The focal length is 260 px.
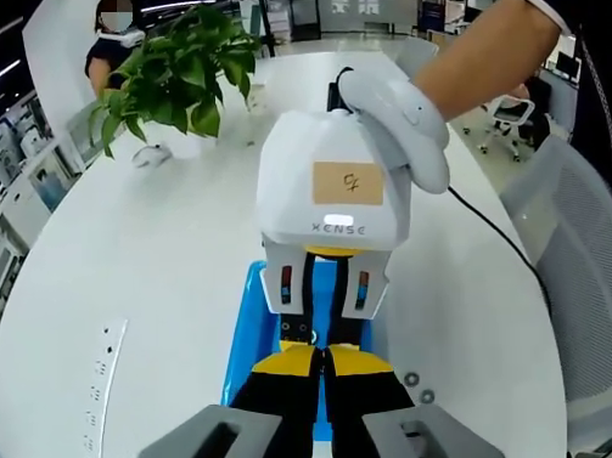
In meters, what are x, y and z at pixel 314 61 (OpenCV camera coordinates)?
(0.032, -0.863, 1.120)

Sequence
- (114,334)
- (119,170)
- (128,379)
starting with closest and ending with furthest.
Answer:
(128,379) → (114,334) → (119,170)

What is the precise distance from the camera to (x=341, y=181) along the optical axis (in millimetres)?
92

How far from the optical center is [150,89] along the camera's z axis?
1.139 feet

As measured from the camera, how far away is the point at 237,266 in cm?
32.5

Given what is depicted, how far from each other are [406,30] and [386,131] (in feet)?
21.847

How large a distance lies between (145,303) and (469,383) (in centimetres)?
41.0

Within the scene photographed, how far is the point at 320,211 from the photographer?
0.305 feet

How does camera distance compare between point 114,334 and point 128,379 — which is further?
point 114,334

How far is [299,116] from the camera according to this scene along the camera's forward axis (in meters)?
0.106

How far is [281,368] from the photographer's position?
0.268 feet

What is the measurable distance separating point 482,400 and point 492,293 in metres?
0.134

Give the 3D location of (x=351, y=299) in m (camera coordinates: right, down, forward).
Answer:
(0.029, 0.046, 0.162)

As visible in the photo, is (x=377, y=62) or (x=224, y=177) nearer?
(x=224, y=177)

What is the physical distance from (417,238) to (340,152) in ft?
0.885

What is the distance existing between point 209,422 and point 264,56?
1.912 metres

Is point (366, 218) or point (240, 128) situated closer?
point (366, 218)

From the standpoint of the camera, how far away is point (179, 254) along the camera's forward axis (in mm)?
350

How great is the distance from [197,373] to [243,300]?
4.29 inches

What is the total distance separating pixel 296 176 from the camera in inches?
3.74

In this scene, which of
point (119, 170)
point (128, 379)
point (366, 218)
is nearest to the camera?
point (366, 218)

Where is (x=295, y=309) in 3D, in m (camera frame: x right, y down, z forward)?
(-0.008, 0.054, 0.167)

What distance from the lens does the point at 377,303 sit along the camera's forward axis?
16.2cm
